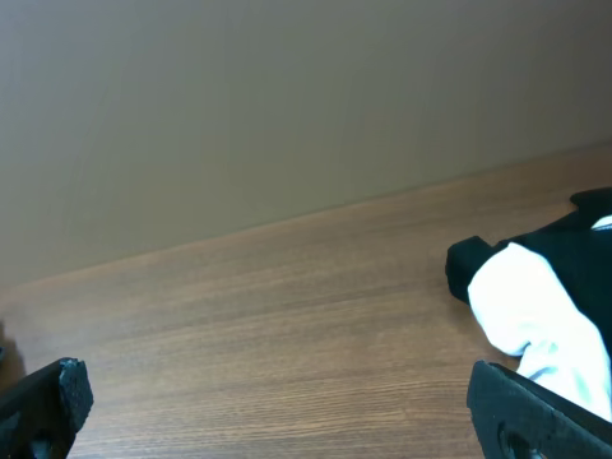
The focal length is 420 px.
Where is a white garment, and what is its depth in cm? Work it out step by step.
Pixel: (533, 323)
Endpoints: (520, 362), (583, 315)
Apparent size = √((583 − 520)² + (362 − 315)²) = 79 px
Actual size ≈ 5.3 cm
Depth = focal length × actual size / apparent size = 420 × 5.3 / 79 = 28.2 cm
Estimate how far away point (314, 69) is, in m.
0.532
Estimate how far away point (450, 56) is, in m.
0.507
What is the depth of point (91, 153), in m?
0.626
